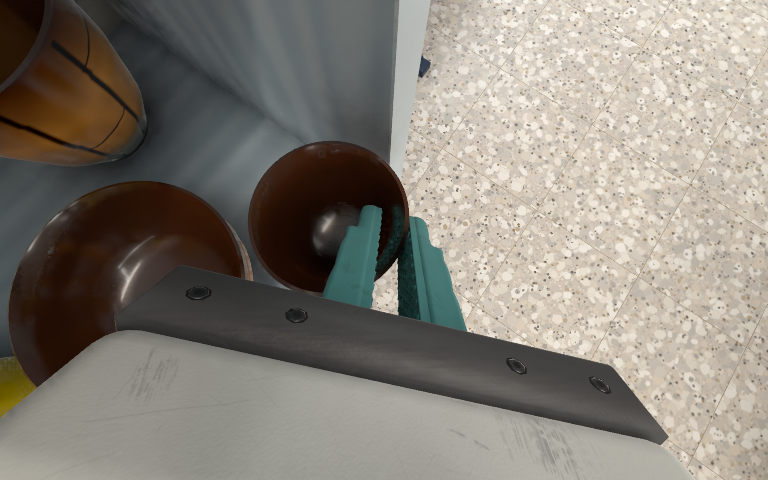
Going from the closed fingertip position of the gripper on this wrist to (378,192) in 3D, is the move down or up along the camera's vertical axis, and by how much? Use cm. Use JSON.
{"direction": "up", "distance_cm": 2.3}

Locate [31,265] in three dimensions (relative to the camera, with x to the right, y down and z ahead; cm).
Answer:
(-25.8, 1.9, 23.0)

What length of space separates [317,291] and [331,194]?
78mm

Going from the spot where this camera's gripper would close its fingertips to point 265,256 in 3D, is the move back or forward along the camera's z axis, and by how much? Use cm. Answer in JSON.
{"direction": "back", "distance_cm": 2.3}

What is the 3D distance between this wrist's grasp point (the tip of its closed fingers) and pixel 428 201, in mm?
1000

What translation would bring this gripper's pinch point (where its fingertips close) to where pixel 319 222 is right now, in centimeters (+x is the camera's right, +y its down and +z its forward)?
(-4.9, -0.6, 3.4)

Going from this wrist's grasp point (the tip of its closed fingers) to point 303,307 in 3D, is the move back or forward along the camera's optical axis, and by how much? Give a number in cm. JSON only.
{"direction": "back", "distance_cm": 11.5}

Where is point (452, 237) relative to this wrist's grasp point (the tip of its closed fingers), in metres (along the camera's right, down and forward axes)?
(0.245, -0.003, 0.955)

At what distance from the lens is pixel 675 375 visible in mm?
1066

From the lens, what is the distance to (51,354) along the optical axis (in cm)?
22.8

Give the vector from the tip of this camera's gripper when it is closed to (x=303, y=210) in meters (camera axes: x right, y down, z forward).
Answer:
(-0.056, -0.013, 0.021)

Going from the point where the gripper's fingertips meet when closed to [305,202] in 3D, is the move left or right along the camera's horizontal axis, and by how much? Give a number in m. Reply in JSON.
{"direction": "left", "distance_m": 0.055}

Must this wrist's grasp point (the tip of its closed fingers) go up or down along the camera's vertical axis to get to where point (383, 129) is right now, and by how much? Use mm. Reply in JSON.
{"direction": "up", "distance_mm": 58}

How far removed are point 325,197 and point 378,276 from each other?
8.0 cm

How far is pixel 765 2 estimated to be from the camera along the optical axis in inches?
51.78

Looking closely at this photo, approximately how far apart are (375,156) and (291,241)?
7.5cm

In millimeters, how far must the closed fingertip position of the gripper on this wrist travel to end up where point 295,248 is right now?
61

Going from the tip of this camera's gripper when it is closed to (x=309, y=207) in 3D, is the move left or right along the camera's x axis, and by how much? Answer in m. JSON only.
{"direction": "left", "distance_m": 0.053}

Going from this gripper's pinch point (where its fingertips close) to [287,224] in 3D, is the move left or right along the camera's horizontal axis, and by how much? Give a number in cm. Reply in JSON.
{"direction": "left", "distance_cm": 6.3}

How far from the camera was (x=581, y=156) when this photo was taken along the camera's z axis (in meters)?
1.20
